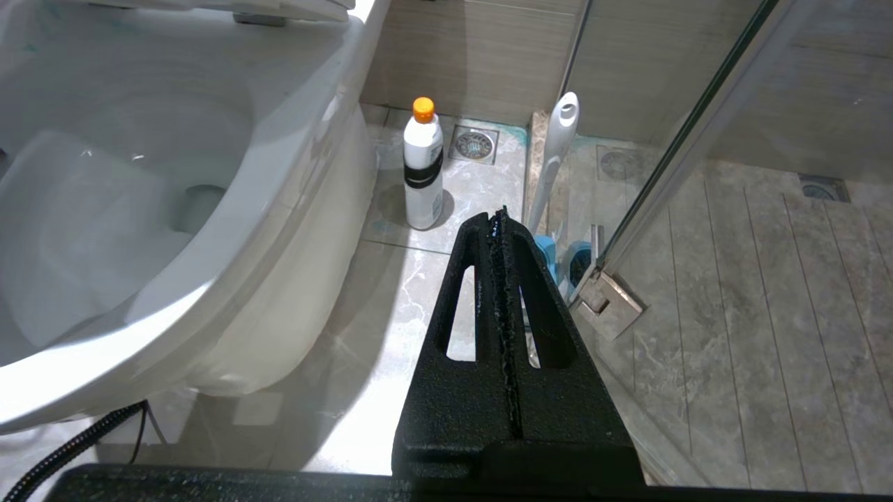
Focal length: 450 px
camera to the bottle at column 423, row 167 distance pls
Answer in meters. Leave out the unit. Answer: 0.682
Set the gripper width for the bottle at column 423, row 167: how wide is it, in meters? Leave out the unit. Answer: 0.061
